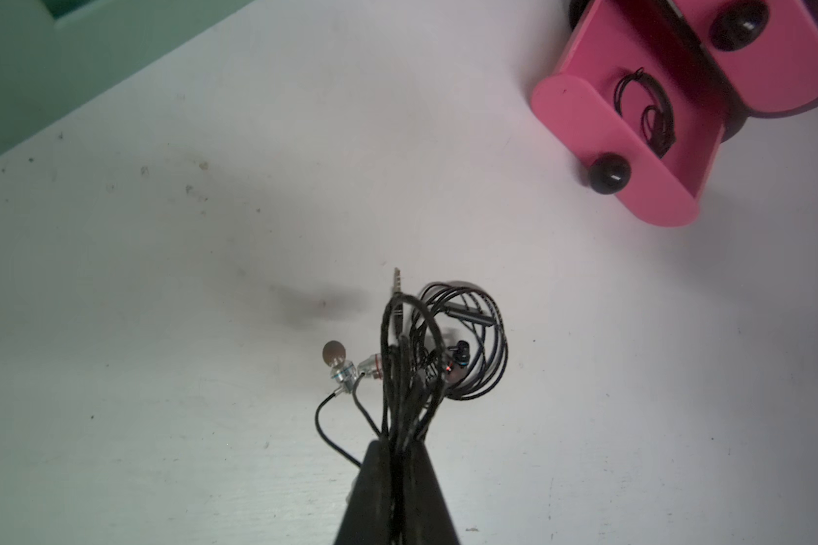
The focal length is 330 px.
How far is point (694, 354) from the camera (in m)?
0.327
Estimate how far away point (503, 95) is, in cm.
27.1
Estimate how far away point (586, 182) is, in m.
0.297
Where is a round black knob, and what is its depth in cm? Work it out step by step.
Location: (742, 20)
Endpoints: (721, 11), (758, 36)
Size in the image = √((758 - 721)² + (36 - 11)²) = 45 px
True size ≈ 3.1 cm
Depth = focal length × true size / size in the image = 330 × 3.1 / 45 = 22.7 cm
